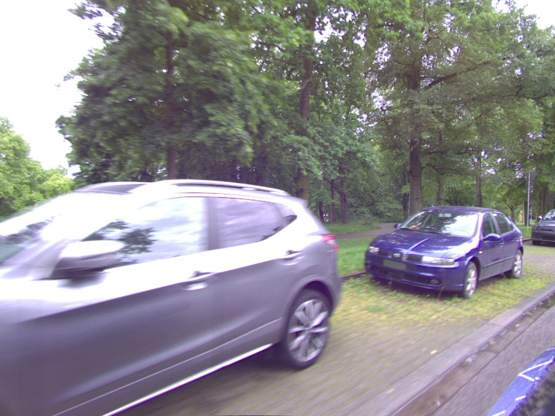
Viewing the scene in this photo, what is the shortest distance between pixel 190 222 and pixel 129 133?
7.56 metres

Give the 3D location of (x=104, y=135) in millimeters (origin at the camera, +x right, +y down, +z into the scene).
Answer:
(-3778, -1533, 7223)

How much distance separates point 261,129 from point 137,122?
3.18 metres

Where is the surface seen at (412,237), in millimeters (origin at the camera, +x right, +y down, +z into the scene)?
(2340, 500, 6205)

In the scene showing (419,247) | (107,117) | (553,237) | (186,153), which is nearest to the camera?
(419,247)

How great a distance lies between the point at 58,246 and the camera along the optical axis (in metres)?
2.92

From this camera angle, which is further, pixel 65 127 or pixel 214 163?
pixel 214 163

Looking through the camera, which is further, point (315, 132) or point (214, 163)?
point (214, 163)

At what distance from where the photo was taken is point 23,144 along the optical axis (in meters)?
40.2

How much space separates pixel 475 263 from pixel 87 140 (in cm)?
847

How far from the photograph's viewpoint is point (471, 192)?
4651 cm

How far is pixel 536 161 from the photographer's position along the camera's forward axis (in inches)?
1073

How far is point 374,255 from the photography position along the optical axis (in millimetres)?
6266

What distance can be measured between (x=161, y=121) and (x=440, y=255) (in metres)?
5.83

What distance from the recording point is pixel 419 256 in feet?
18.9

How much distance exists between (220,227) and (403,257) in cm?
429

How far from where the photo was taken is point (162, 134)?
7010 mm

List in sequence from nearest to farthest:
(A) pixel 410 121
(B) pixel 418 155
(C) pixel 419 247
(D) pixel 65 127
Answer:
(C) pixel 419 247
(D) pixel 65 127
(A) pixel 410 121
(B) pixel 418 155

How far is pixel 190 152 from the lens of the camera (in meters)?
11.2

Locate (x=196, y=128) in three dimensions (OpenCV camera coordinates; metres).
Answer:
(-1.79, -1.70, 7.46)

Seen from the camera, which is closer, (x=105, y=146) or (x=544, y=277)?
(x=544, y=277)

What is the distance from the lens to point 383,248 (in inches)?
243

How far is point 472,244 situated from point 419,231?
0.92 metres
